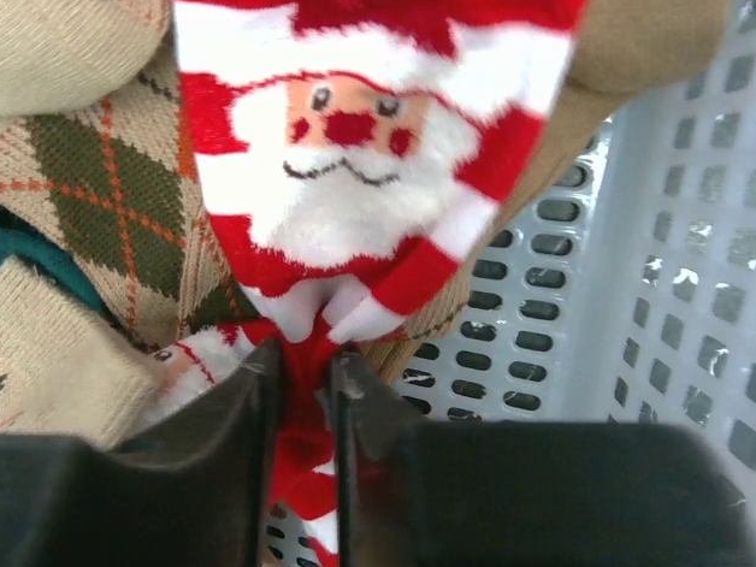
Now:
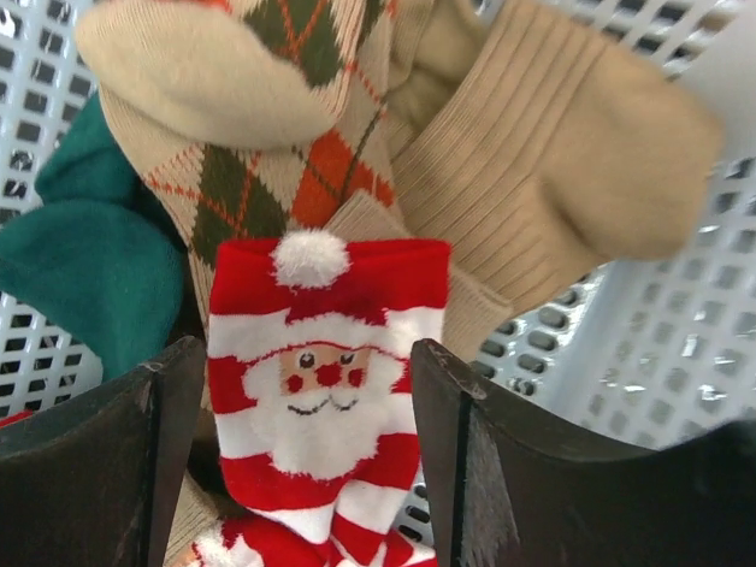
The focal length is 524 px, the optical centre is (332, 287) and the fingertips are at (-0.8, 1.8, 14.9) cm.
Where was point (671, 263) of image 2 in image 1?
[705, 77]
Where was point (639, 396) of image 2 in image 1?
[694, 286]
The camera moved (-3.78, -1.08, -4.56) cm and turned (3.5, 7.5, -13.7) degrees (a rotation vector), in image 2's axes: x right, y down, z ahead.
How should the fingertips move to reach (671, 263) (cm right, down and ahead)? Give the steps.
Match in image 1: (705, 77)
Lens distortion: small
With the camera's turn undone = (705, 77) rotated by (-3.5, -7.5, 13.7) degrees = (636, 205)
Shift in y = 205 − 263 = -58 px
Pixels from centre = 205 − 287 = -82 px
Depth = (focal length × move down − pixels from centre × move ahead) ÷ shift = (524 × (-1.08) − (-82) × (-4.56)) ÷ (-58) = (-565.92 − 373.92) ÷ (-58) = -939.84 ÷ (-58) = 16.2 cm
Right of the camera = (x − centre x) × depth ÷ focal length = (671 − 332) × 16.2 ÷ 524 = 10.5 cm
Down from the camera = (y − centre y) × depth ÷ focal length = (263 − 287) × 16.2 ÷ 524 = -0.7 cm
From the fingertips = (right, down, depth) − fingertips = (10.5, -0.7, 16.2) − (-0.8, 1.8, 14.9) = (11.3, -2.5, 1.3) cm
Would the fingertips close on that exact spot? no
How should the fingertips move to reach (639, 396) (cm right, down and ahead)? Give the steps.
Match in image 1: (694, 286)
Lens distortion: small
With the camera's turn undone = (694, 286) rotated by (-3.5, -7.5, 13.7) degrees = (590, 389)
Shift in x = 590 − 639 = -49 px
Pixels from centre = 590 − 332 = 258 px
Depth = (focal length × move right − pixels from centre × move ahead) ÷ shift = (524 × (-3.78) − 258 × (-4.56)) ÷ (-49) = (-1980.72 − (-1176.48)) ÷ (-49) = -804.24 ÷ (-49) = 16.4 cm
Right of the camera ≈ 9.8 cm
Down from the camera ≈ 3.4 cm
From the fingertips = (right, down, depth) − fingertips = (9.8, 3.4, 16.4) − (-0.8, 1.8, 14.9) = (10.6, 1.6, 1.5) cm
Would the fingertips close on that exact spot? no
